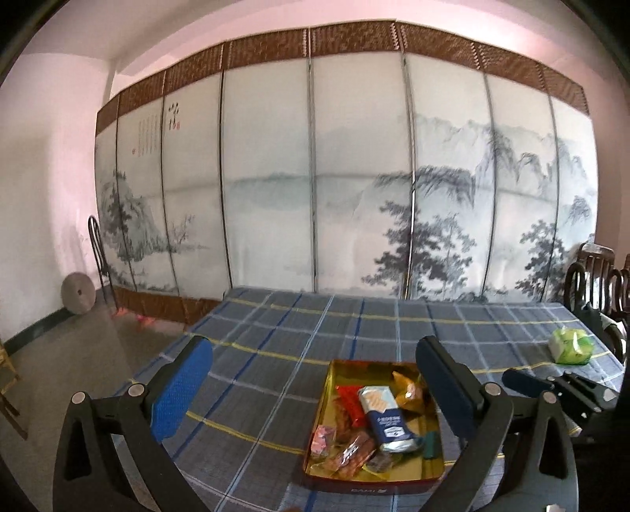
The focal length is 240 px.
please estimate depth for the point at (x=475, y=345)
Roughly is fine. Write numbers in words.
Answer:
four hundred seventy-seven millimetres
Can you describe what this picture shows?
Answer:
A gripper with two dark arms reaches over a table with a checked cover, where a box of packaged snacks sits in front of a folding screen painted with trees and misty mountains.
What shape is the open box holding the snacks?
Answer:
The box is rectangular.
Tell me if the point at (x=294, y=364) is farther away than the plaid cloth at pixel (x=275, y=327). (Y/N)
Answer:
N
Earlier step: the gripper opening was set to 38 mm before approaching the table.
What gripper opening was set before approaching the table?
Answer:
38 mm
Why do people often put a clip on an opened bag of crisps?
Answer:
It keeps air and moisture out so the crisps stay crunchy for longer.
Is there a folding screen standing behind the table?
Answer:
Yes, there is.
